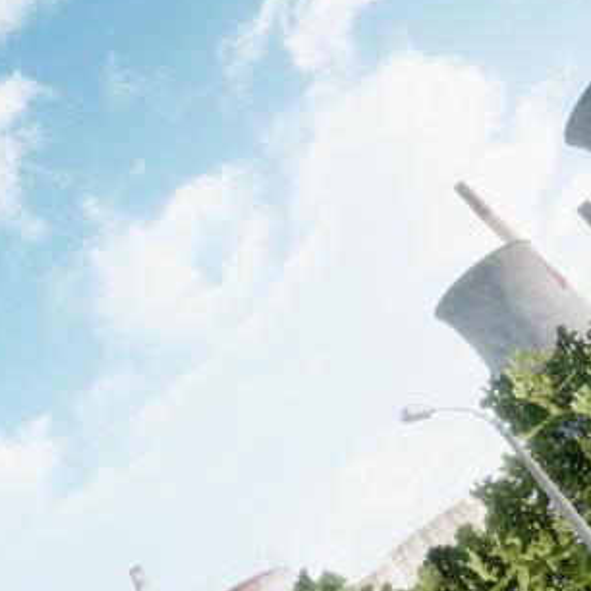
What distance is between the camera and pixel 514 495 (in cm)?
2009

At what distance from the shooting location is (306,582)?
137 feet

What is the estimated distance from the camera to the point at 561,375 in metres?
21.5

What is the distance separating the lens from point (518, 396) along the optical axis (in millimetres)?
20698

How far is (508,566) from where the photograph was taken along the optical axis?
1183 inches

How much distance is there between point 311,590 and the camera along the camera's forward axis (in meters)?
41.9

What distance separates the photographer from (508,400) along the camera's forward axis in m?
23.2

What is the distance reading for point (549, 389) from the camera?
21.1 m

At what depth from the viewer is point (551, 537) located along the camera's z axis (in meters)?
20.5
